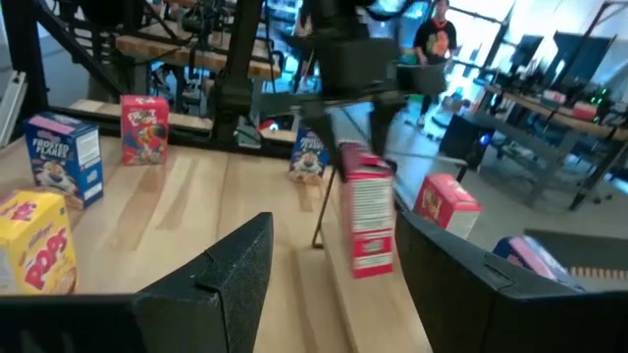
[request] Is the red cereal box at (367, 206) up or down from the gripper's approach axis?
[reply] Down.
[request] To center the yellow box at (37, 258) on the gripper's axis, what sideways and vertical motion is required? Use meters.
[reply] 0.253 meters to the left and 0.111 meters down.
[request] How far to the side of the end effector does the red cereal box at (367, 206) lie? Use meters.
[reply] 0.040 meters to the right.
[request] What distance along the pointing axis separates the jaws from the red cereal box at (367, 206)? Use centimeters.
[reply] Approx. 17.3 centimeters.
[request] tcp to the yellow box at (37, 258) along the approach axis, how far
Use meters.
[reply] Approx. 0.138 meters.
